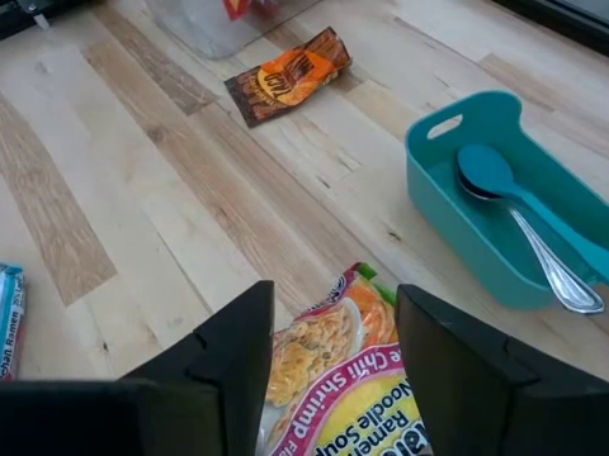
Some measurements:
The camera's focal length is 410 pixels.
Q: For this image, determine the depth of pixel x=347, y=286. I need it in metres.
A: That's 0.271 metres.
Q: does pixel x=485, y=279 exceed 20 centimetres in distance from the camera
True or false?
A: True.
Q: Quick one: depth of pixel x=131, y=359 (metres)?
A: About 0.293 metres from the camera.
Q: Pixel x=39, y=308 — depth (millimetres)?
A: It's roughly 319 millimetres from the lens.
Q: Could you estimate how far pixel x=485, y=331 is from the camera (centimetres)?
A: 7.6 centimetres or so.
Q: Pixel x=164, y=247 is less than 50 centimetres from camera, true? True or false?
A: True.
